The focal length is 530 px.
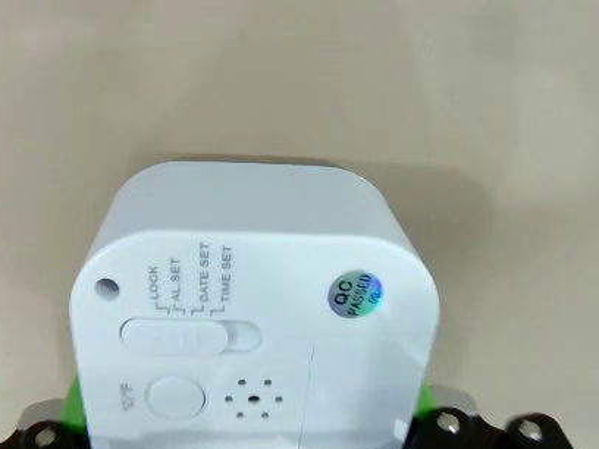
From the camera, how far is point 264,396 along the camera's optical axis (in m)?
0.096

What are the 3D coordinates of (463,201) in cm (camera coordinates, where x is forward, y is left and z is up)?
(14.5, -4.6, 0.6)

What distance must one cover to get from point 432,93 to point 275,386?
83 millimetres

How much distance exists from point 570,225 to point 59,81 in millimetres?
153

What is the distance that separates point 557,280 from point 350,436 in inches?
3.85

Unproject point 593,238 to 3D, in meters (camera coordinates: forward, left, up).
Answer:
(0.157, -0.097, -0.005)

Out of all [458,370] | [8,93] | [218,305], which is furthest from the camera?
[458,370]

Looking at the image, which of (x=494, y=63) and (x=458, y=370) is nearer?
(x=494, y=63)

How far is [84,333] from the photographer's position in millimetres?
88

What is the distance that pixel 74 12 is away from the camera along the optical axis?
112mm

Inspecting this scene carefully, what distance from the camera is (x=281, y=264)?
0.087 meters

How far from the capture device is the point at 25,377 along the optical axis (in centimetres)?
15.2

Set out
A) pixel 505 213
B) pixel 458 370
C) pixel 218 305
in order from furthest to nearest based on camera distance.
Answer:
pixel 458 370, pixel 505 213, pixel 218 305

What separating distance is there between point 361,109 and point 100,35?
0.220 ft

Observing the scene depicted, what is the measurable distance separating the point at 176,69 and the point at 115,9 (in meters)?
0.021

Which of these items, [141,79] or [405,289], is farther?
[141,79]

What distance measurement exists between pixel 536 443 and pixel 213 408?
2.61 inches

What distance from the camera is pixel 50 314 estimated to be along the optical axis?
14.4 cm

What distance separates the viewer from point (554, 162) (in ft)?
0.473

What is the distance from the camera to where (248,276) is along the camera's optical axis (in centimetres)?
8.7

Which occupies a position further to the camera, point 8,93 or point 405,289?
point 8,93

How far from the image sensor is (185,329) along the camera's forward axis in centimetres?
9.0

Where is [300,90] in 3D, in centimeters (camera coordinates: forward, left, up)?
(12.8, 0.0, 3.3)
